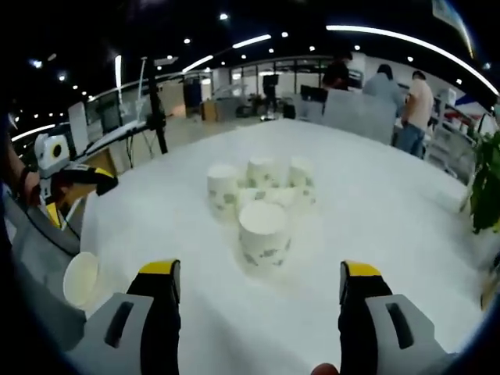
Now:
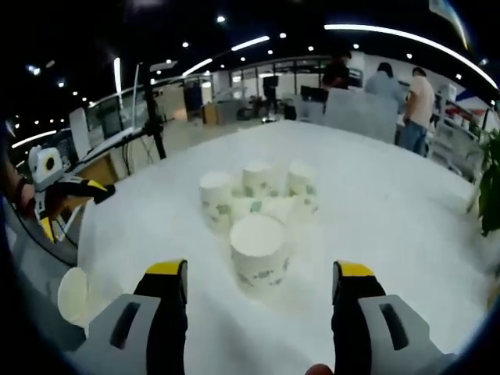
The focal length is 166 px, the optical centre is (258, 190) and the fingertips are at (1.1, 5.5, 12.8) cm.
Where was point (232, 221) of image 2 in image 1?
[238, 209]
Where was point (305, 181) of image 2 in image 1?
[305, 174]
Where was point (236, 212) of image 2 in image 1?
[240, 201]
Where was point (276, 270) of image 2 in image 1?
[279, 250]
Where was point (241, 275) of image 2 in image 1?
[247, 255]
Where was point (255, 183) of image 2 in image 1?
[259, 175]
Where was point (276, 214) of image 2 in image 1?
[279, 201]
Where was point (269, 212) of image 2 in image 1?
[272, 200]
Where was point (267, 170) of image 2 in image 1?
[269, 163]
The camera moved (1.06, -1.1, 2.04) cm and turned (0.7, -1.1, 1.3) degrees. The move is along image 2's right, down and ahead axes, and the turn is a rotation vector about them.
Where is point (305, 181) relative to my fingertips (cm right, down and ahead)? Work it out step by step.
In image 1: (305, 174)
Lens distortion: small
Without the rotation = (305, 174) rotated by (-0.7, 1.1, -1.3) degrees = (308, 175)
Shift in y = 175 - 181 = -6 px, too small to triangulate
Estimated depth ≈ 23.2 cm
Right of the camera ≈ 6.8 cm
Down from the camera ≈ -1.2 cm
Offset = (right, down, depth) - fingertips = (6.8, -1.2, 23.2) - (1.1, 5.5, 12.8) = (5.7, -6.7, 10.4) cm
If I closed now, would that point be between the fingertips? no
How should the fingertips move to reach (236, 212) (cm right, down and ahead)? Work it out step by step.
In image 1: (240, 201)
Lens distortion: too large to triangulate
Estimated depth ≈ 23.2 cm
Right of the camera = (x - centre x) × depth / focal length = (236 - 258) × 23.2 / 166 = -3.1 cm
Down from the camera = (y - centre y) × depth / focal length = (212 - 190) × 23.2 / 166 = 3.1 cm
Offset = (right, down, depth) - fingertips = (-3.1, 3.1, 23.2) - (1.1, 5.5, 12.8) = (-4.2, -2.4, 10.4) cm
If I closed now, would that point be between the fingertips? no
